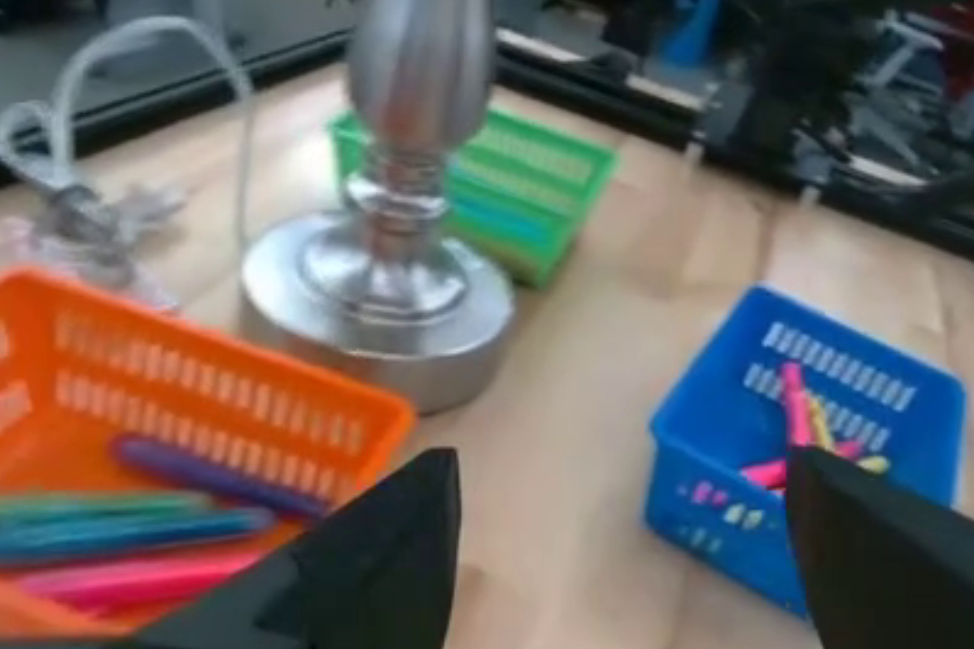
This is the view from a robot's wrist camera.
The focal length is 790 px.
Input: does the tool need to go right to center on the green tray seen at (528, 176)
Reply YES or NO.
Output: NO
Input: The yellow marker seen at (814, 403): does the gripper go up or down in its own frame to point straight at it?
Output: down
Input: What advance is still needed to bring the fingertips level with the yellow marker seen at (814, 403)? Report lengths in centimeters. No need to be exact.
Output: 27cm
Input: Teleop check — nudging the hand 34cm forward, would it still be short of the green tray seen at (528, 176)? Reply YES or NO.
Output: YES
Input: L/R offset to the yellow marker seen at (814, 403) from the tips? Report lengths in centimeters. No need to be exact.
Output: right: 12cm
